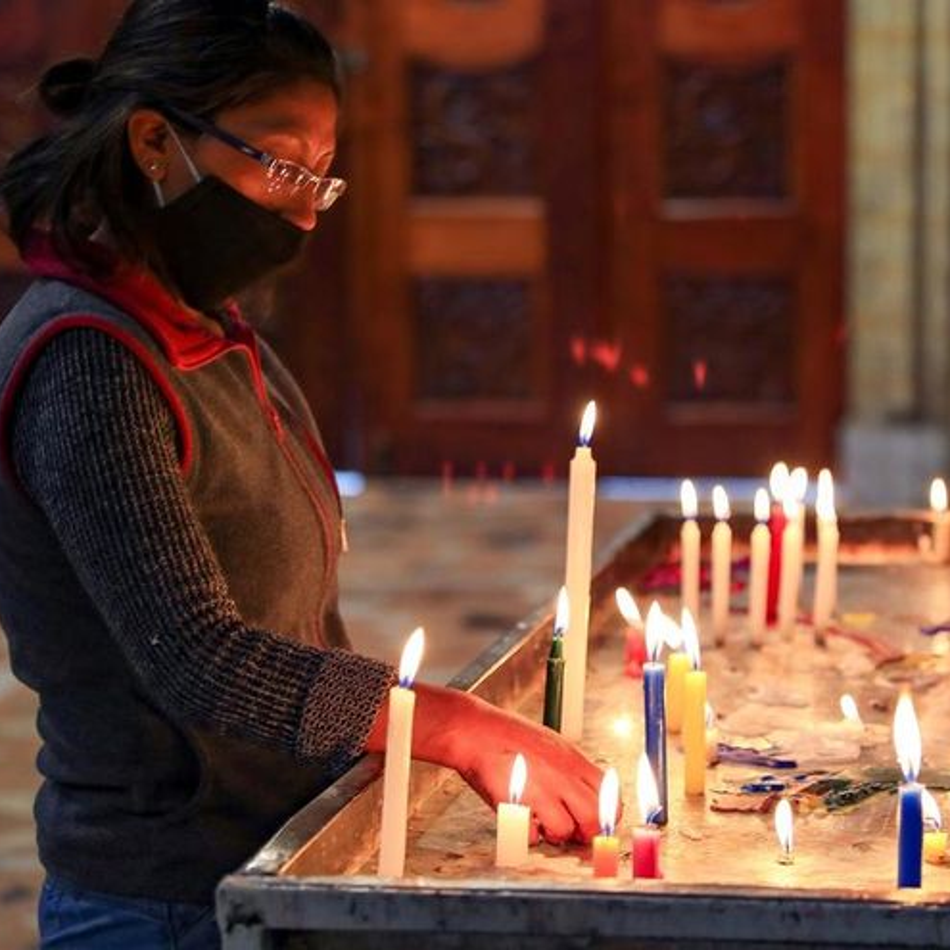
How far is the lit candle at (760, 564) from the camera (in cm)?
249.2
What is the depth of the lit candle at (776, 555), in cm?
266.0
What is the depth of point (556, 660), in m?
1.896
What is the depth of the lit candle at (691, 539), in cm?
255.7
